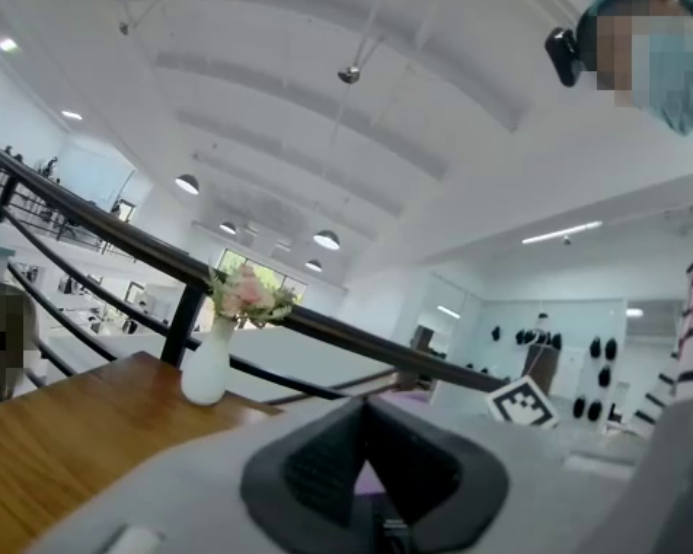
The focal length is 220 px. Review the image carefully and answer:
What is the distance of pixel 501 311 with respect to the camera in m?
4.59

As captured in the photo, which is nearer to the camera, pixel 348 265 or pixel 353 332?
pixel 353 332

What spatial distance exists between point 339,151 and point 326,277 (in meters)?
3.44

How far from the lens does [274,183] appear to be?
5445 millimetres

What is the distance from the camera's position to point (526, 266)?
418.2cm

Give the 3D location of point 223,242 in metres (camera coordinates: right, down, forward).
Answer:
(-3.581, -1.049, 5.976)

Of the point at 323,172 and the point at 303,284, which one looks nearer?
the point at 323,172

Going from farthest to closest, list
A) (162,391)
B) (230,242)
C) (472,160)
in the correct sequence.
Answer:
(230,242) → (472,160) → (162,391)

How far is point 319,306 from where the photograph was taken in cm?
613.8

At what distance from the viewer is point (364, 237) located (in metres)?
6.04

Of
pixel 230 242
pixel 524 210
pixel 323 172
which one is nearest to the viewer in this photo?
pixel 524 210

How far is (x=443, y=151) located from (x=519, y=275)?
328.0cm

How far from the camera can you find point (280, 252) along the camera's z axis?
252.40 inches

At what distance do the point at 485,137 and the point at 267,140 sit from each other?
4320 millimetres

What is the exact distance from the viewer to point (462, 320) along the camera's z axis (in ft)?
17.18

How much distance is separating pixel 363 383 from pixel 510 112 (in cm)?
422.4

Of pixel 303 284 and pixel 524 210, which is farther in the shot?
pixel 303 284

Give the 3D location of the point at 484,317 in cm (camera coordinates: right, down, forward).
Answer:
(355.1, 102.4, 503.0)

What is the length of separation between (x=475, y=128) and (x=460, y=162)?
0.73m

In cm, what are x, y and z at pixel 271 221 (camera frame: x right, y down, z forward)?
(-215.2, -160.3, 611.9)

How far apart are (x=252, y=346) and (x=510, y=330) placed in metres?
5.19

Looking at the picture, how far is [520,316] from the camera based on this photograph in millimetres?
4072

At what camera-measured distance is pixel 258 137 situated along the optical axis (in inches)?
171.66
